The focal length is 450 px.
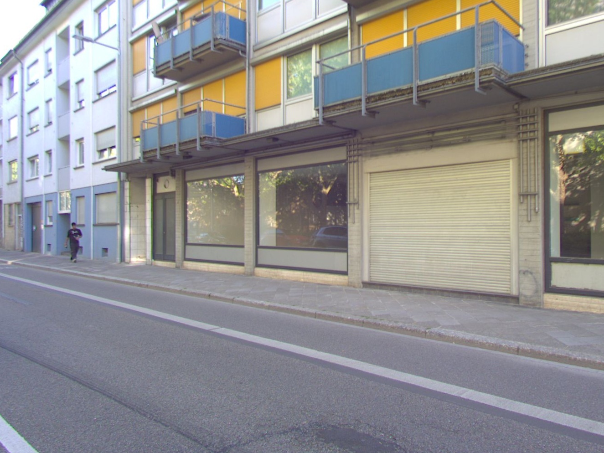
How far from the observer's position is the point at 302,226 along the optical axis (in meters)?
20.1

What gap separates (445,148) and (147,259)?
12.8 meters

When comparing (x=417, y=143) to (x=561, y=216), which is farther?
(x=417, y=143)

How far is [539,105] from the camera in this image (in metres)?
7.47

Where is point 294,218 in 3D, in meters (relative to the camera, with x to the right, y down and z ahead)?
(-0.29, -0.36, 19.76)

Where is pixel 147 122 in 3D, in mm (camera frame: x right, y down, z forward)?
(-5975, -3951, 18187)

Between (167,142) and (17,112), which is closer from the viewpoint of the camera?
(167,142)

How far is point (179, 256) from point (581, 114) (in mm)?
12985

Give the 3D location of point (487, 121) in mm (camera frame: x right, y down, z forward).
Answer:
(3426, -1882, 8097)

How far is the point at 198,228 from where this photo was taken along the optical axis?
1654cm

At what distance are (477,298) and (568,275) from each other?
1.66 metres

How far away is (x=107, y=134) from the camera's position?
20.9 m

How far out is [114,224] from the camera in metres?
20.5

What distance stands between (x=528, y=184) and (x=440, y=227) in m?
1.92

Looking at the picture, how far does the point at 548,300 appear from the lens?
7.47 metres

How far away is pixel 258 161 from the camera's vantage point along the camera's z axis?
43.3ft

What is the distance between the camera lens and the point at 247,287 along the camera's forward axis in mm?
11372

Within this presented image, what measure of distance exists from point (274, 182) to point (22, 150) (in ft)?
78.6

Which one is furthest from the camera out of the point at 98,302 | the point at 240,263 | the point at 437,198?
the point at 240,263

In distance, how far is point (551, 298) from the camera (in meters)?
7.42

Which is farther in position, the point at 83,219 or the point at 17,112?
the point at 17,112

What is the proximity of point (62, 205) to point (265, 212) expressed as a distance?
1698 cm

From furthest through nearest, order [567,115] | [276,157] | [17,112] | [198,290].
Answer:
[17,112], [276,157], [198,290], [567,115]
